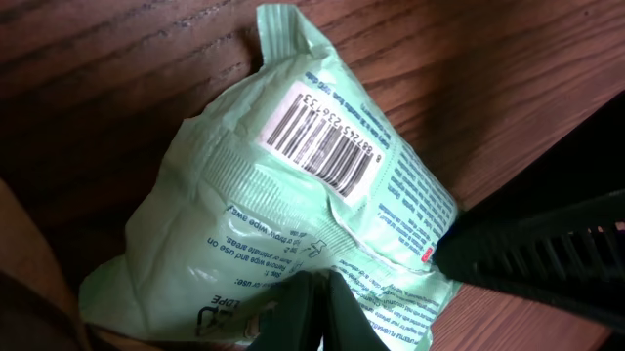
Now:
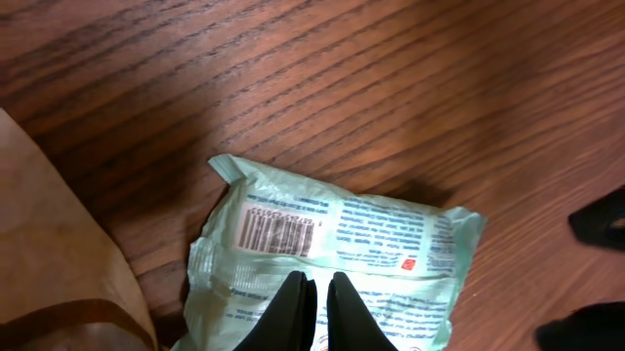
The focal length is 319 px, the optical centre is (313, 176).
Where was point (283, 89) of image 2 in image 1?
out of view
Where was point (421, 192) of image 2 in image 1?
[437, 126]
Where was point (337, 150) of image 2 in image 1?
hidden
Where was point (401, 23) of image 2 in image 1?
out of view
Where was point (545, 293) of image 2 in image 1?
hidden
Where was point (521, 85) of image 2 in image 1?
out of view
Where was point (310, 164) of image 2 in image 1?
hidden
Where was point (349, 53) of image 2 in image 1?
out of view
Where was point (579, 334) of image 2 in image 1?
on the gripper
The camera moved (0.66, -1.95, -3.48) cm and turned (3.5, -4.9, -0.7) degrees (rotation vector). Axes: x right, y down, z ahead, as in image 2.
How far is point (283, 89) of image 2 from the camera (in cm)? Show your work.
Match in image 1: out of view, so can't triangulate
Depth ≈ 11.8 cm
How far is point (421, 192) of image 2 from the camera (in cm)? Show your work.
Match in image 1: (437, 126)
Lens distortion: small
Corrected for the turn = (437, 126) rotated by (-3.5, 4.9, 0.7) degrees = (469, 146)
Parallax in x = 469 - 421 = 48 px
Pixels from centre = 469 - 313 = 156 px
Depth = (focal length · move right - pixels from centre · move ahead) / parallax = (319 · 0.66 - 156 · (-3.48)) / 48 = (210.54 - (-542.88)) / 48 = 753.42 / 48 = 15.7 cm
